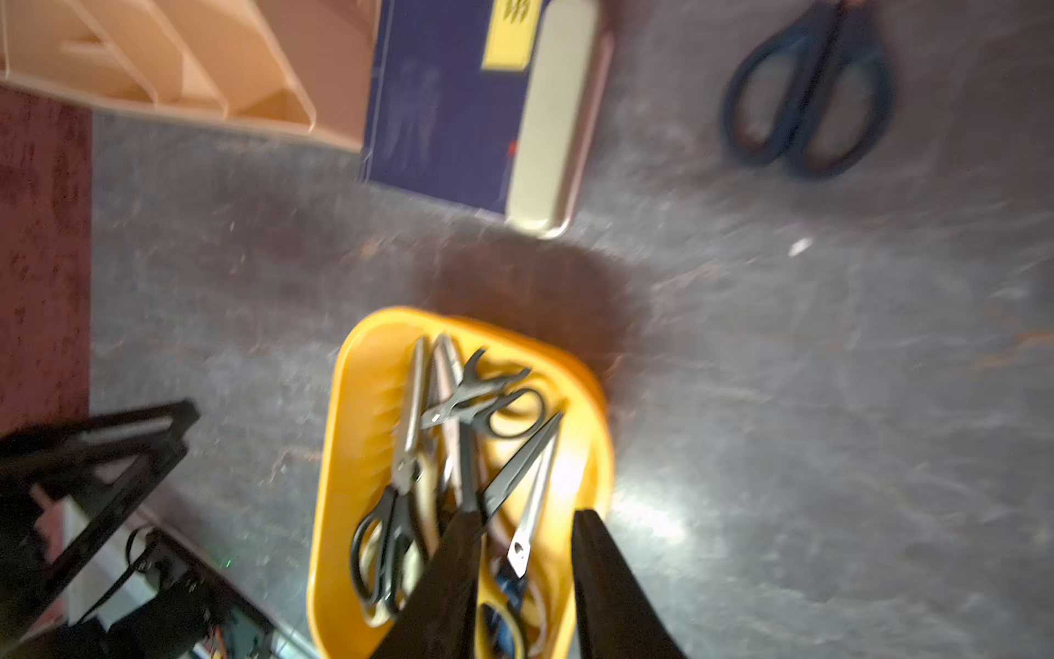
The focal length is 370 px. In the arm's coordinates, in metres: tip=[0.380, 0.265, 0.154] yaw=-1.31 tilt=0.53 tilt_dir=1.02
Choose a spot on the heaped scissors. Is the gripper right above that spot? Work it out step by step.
Heaped scissors: pixel (393, 513)
Going straight down, the gripper lands at: (610, 395)
Offset right in the picture ≈ -0.142 m
Offset up in the picture ≈ -0.085 m
Picture right, in the arm's axes = (cos(yaw), sin(yaw)) = (cos(-1.31), sin(-1.31)) = (0.258, -0.966)
Picture up, in the arm's axes = (-sin(yaw), cos(yaw)) = (0.966, 0.258)
Move = offset right × picture right + offset up × picture up = -0.142 × (0.258, -0.966) + (-0.085) × (0.966, 0.258) = (-0.119, 0.115) m
New position = tip + move = (0.380, 0.265) + (-0.119, 0.115) = (0.261, 0.380) m
Length of the move = √((-0.119)² + 0.115²) = 0.165 m
Lined up (within 0.02 m)? 0.165 ≥ 0.02, so no
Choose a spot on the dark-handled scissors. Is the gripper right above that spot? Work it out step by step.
Dark-handled scissors: pixel (832, 39)
Going straight down, the gripper lands at: (610, 395)
Offset right in the picture ≈ 0.096 m
Offset up in the picture ≈ 0.166 m
Picture right, in the arm's axes = (cos(yaw), sin(yaw)) = (cos(-1.31), sin(-1.31)) = (0.258, -0.966)
Picture up, in the arm's axes = (-sin(yaw), cos(yaw)) = (0.966, 0.258)
Move = offset right × picture right + offset up × picture up = 0.096 × (0.258, -0.966) + 0.166 × (0.966, 0.258) = (0.185, -0.050) m
New position = tip + move = (0.380, 0.265) + (0.185, -0.050) = (0.565, 0.215) m
Length of the move = √(0.185² + (-0.050)²) = 0.192 m
Lined up (within 0.02 m)? 0.192 ≥ 0.02, so no
